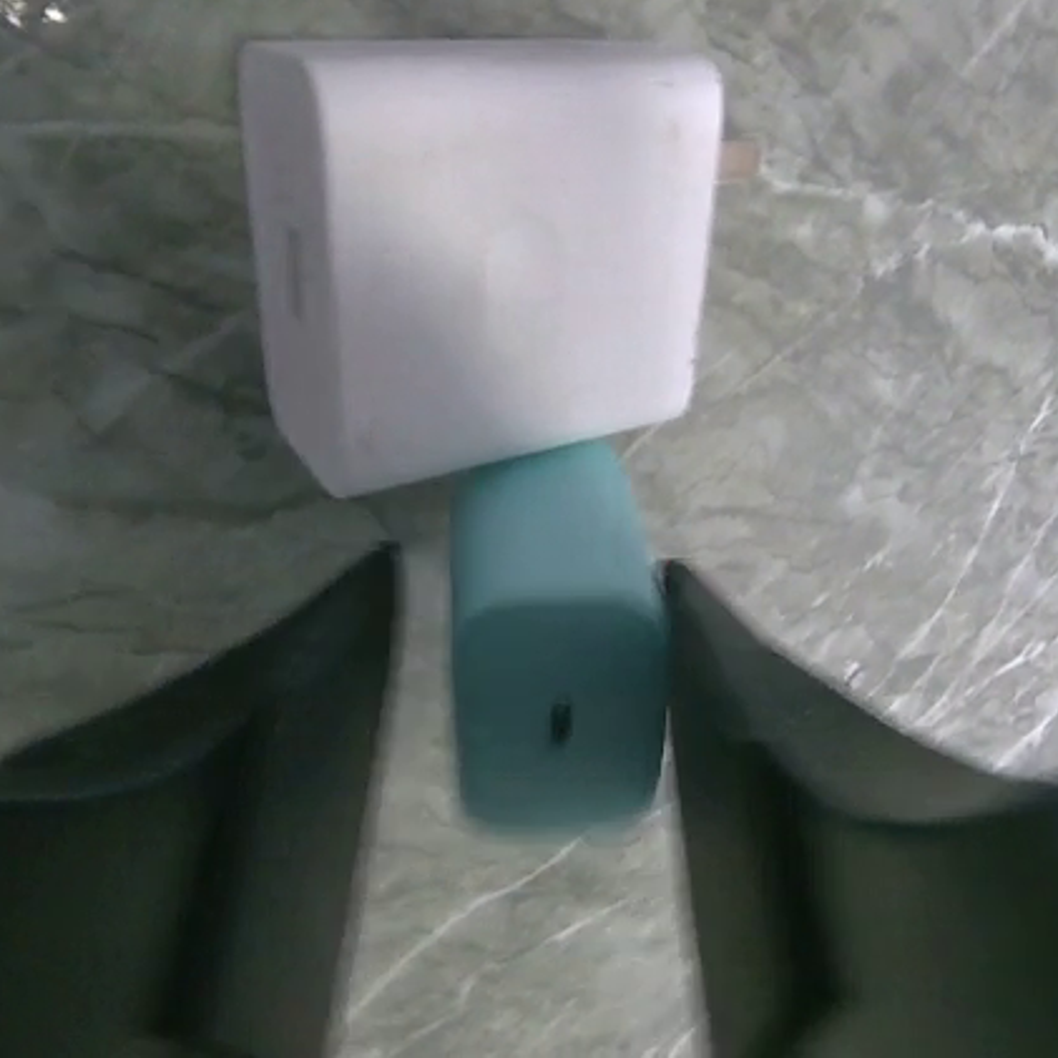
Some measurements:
I'm wondering whether the light blue block at (556, 591) is less wide than 15 millimetres.
no
Next: overall length of the light blue block at (556, 591).
52 millimetres
Please report the distance between the lens and the light blue block at (556, 591).
117 millimetres
